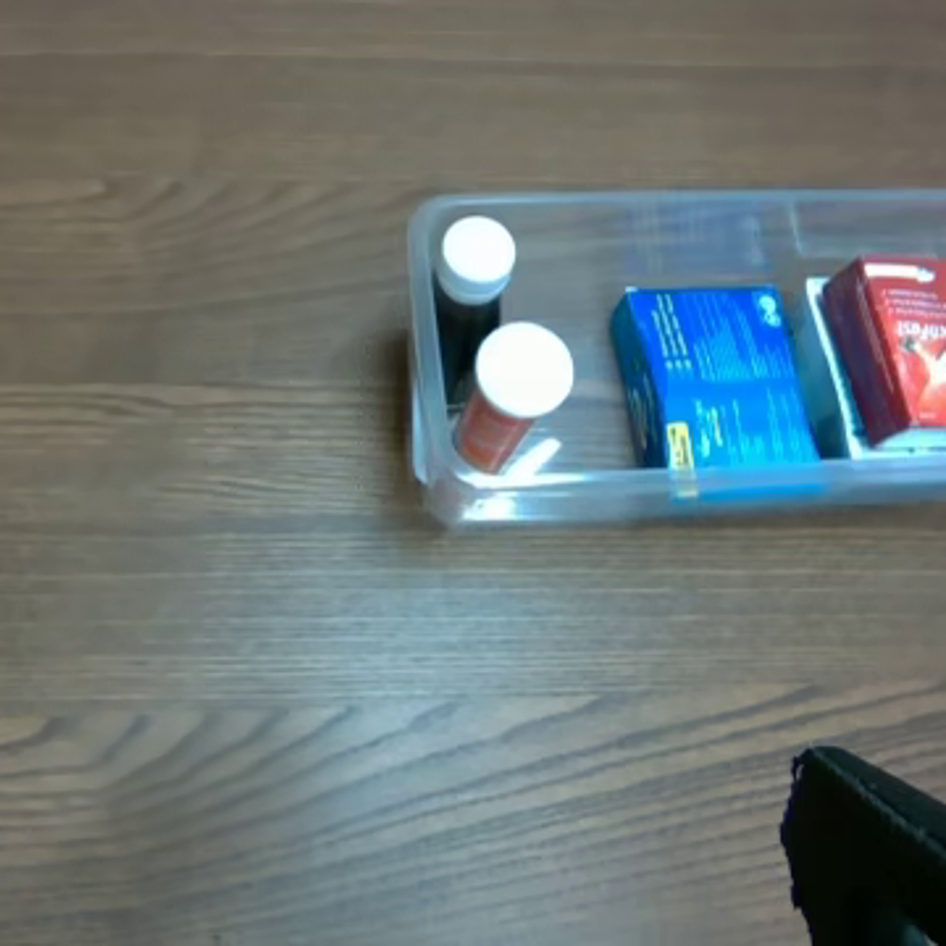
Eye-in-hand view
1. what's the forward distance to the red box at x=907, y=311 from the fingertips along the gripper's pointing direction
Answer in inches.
12.5 in
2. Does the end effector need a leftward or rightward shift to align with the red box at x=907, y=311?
Right
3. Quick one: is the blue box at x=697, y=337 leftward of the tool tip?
No
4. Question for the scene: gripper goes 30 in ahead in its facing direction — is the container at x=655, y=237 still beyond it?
No
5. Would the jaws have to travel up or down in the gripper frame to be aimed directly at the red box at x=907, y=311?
Down
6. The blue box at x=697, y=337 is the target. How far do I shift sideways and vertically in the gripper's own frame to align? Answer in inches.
6.3 in to the right, 2.1 in down
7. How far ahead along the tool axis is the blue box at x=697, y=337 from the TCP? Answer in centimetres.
34.1 cm
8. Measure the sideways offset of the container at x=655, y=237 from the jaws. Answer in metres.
0.129 m to the right
